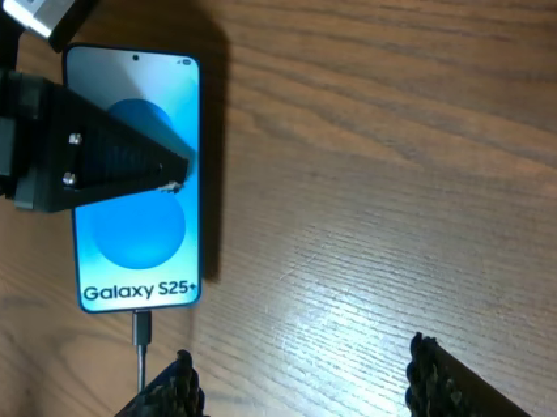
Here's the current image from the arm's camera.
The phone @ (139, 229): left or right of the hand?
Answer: left
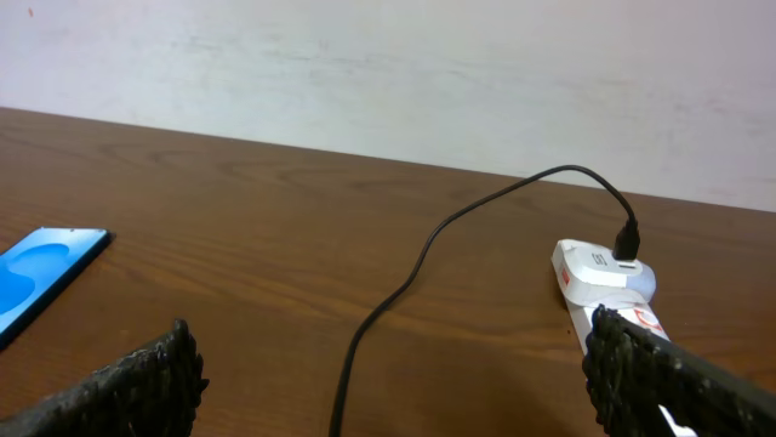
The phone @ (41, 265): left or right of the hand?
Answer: left
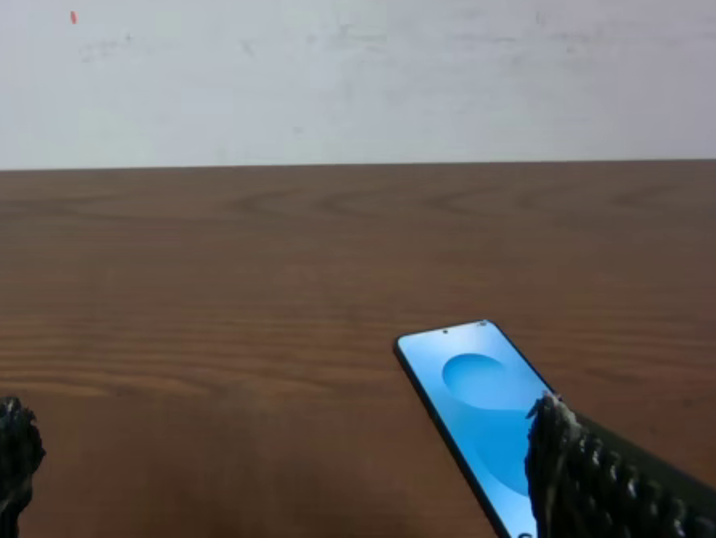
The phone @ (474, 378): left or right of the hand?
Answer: right
